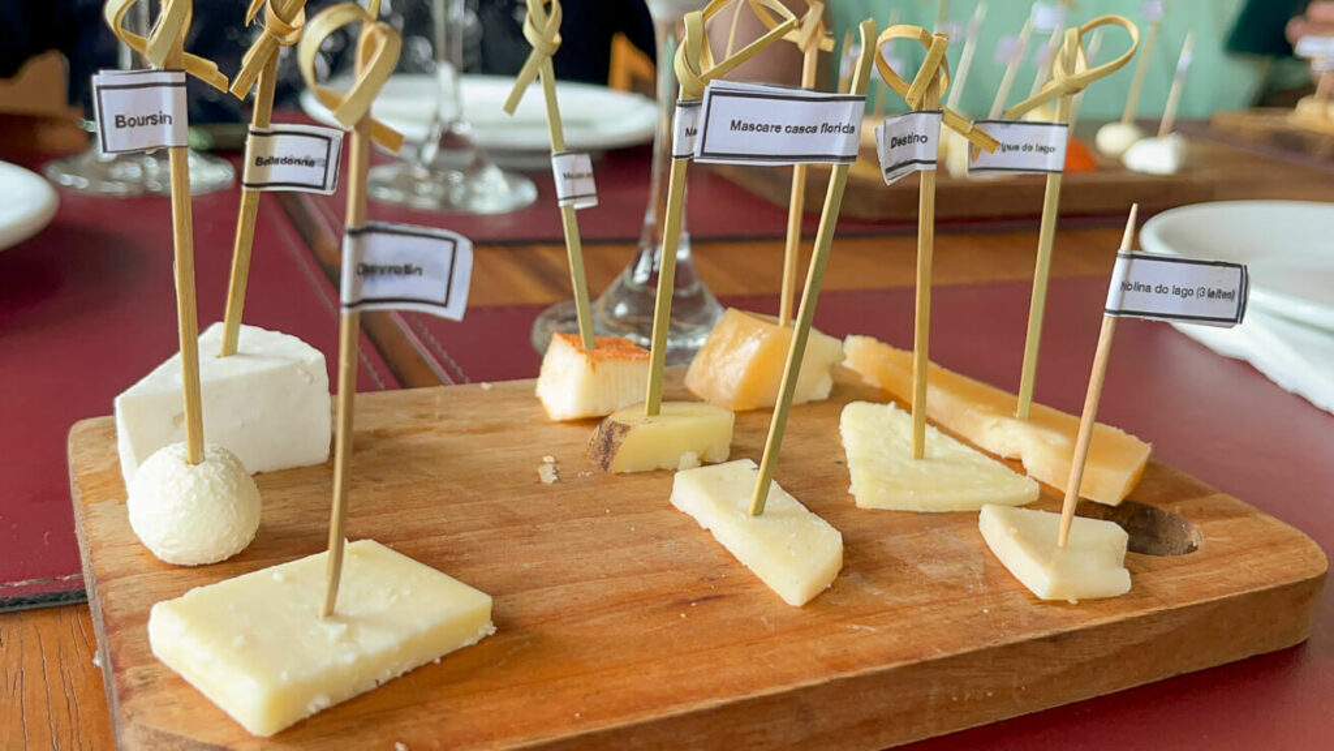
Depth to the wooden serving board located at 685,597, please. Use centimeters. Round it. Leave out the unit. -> 38
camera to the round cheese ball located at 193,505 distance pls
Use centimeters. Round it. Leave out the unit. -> 38
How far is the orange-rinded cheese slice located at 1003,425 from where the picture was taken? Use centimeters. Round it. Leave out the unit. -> 47
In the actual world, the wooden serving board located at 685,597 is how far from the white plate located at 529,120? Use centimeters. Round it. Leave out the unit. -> 48
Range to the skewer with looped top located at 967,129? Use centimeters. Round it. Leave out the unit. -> 43
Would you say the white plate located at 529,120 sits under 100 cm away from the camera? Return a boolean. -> true
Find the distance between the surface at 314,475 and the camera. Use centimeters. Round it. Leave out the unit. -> 43
